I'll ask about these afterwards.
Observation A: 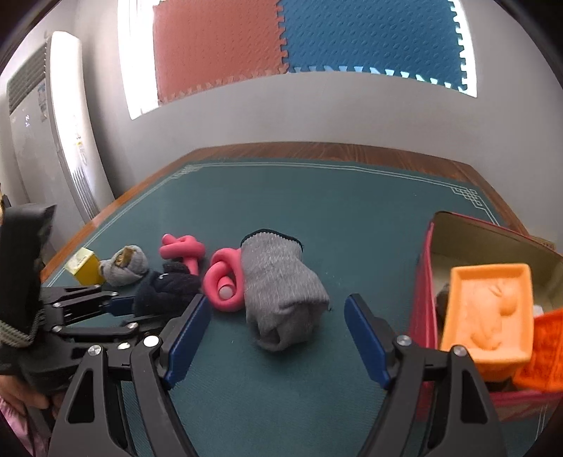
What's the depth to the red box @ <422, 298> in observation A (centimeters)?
12.7

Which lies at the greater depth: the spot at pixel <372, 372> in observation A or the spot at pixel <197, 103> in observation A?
spot at pixel <197, 103> in observation A

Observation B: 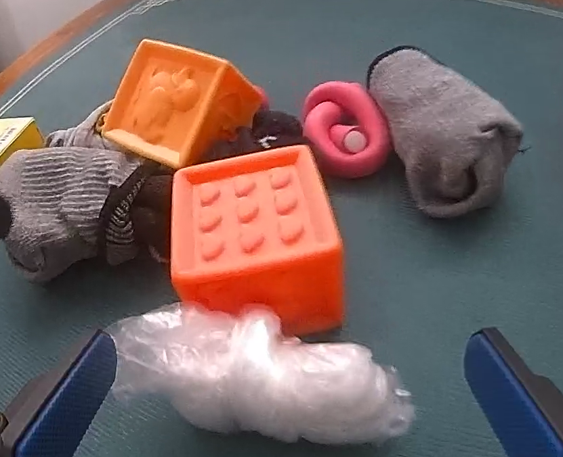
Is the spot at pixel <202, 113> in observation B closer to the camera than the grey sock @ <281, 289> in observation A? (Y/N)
N.

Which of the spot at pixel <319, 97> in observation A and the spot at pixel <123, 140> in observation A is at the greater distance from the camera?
spot at pixel <123, 140> in observation A

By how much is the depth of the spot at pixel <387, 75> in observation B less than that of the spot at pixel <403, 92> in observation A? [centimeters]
22.1

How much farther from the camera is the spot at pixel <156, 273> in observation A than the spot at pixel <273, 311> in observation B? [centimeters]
3.3

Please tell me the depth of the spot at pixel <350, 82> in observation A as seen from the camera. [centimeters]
46.6

